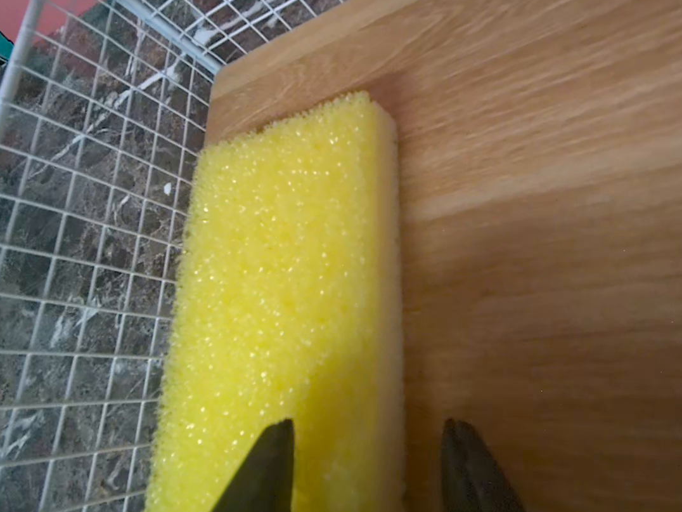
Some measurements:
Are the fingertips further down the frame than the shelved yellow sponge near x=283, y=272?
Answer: Yes.
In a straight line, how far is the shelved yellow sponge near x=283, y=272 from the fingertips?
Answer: The shelved yellow sponge near x=283, y=272 lies roughly 4.5 cm from the fingertips.
